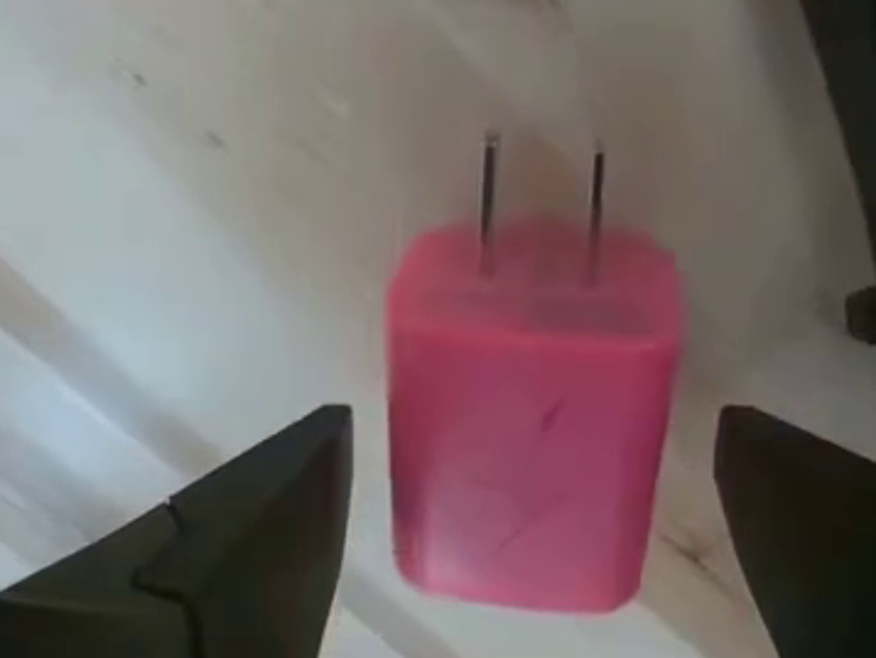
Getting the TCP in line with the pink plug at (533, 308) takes 0 cm left and 2 cm up.
